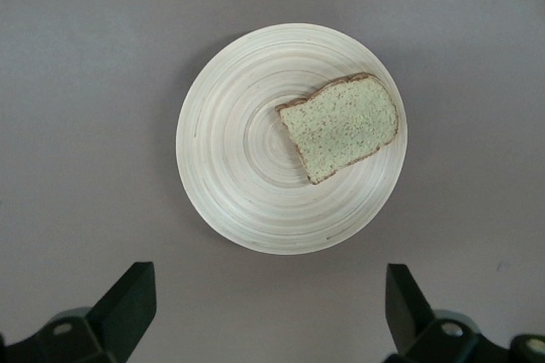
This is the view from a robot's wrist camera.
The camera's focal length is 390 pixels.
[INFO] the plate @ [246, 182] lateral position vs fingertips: Left: 5.6 cm.
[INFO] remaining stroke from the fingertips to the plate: 35.5 cm.
